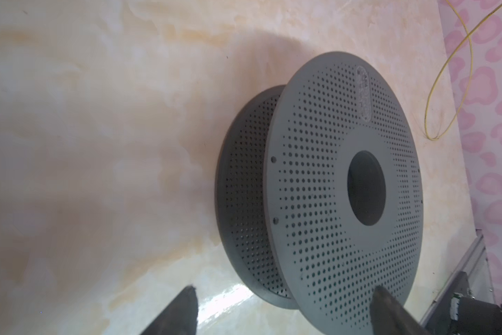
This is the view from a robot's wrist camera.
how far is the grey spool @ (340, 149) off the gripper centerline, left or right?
That's 4.3 centimetres right.
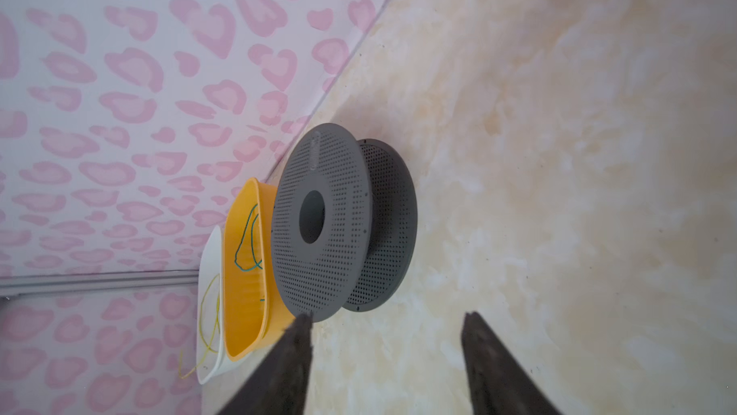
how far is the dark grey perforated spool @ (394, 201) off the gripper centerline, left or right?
That's 1.3 centimetres right.
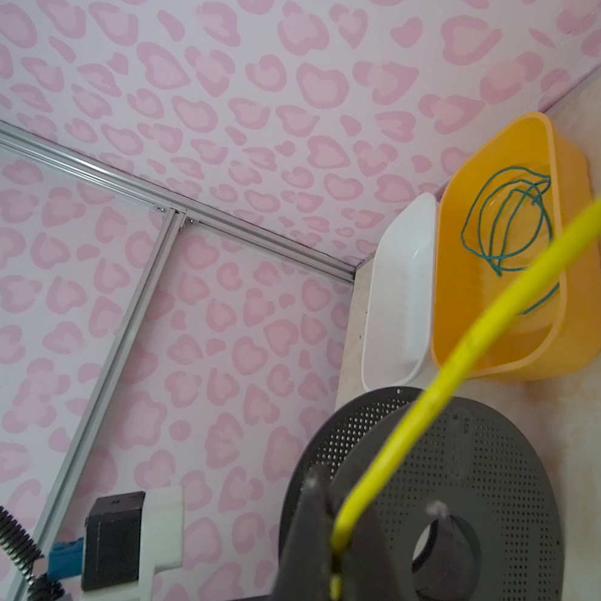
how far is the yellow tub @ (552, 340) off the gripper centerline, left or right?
That's 16.3 centimetres right.
